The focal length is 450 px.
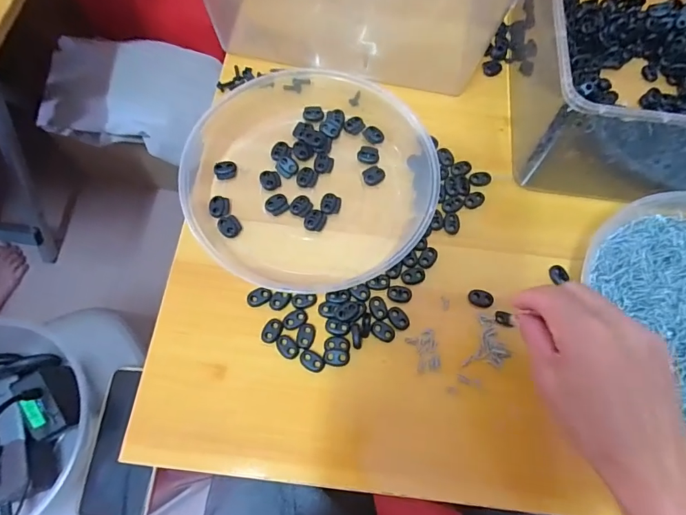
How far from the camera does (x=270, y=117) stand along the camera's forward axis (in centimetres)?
46.8

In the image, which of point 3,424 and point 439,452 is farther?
point 3,424

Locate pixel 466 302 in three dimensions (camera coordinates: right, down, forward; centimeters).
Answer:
(11.2, 4.1, 40.8)

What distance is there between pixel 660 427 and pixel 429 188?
24.4 centimetres

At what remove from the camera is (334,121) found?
1.527 ft

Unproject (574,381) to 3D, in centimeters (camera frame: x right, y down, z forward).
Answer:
(14.5, 7.7, 28.2)

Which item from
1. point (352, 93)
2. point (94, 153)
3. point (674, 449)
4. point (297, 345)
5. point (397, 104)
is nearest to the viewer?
point (674, 449)

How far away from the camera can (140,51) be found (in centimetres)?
77.5

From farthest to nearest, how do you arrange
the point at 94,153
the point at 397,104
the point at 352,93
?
1. the point at 94,153
2. the point at 352,93
3. the point at 397,104

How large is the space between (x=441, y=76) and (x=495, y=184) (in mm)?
149

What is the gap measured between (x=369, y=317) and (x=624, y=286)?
22.8 cm

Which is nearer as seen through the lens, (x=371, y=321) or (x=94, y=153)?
(x=371, y=321)

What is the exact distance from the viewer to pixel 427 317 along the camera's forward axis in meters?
0.402

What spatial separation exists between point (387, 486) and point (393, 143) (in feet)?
1.086

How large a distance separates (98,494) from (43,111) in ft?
2.160

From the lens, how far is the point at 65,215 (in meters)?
0.937

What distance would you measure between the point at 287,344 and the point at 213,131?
0.762 feet

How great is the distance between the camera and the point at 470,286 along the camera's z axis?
413mm

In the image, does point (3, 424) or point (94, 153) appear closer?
point (3, 424)

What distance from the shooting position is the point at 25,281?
924mm

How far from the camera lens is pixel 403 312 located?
0.398m

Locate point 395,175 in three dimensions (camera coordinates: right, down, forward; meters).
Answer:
(0.052, -0.082, 0.450)

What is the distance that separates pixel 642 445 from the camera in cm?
25.9
